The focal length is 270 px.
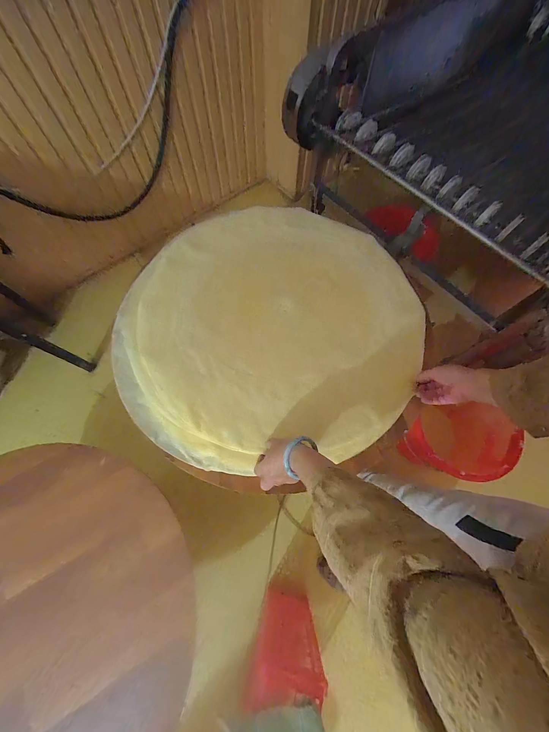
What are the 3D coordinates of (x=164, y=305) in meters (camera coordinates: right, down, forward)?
(-0.267, -0.148, 0.667)

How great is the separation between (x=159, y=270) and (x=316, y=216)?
49.2cm

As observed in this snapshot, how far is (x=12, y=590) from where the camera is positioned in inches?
23.71

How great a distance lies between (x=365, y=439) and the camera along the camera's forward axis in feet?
1.804

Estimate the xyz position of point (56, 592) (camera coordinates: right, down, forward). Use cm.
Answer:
(-48.3, 50.0, 60.8)

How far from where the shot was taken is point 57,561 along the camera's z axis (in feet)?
2.073

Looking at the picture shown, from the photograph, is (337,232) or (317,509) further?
(337,232)

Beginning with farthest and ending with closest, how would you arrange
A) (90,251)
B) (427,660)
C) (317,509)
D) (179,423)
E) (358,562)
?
(90,251)
(179,423)
(317,509)
(358,562)
(427,660)

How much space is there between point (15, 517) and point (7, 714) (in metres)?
0.349

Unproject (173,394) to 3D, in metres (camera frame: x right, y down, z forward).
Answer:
(-0.214, 0.060, 0.580)

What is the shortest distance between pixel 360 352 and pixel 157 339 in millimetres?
479

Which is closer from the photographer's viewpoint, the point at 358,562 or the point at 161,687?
the point at 358,562

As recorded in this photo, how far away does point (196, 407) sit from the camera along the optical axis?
22.49 inches

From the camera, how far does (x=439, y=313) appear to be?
914mm

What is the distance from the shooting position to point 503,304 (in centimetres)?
119.1

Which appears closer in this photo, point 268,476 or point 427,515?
point 268,476

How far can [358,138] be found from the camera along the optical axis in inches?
39.52

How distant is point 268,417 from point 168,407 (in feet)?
0.698

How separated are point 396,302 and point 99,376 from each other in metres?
1.293

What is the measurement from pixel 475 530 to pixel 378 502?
0.290 meters

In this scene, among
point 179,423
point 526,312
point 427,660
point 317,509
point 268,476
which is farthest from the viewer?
point 526,312

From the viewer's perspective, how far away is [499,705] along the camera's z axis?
133 mm

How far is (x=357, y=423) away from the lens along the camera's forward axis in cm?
56.9
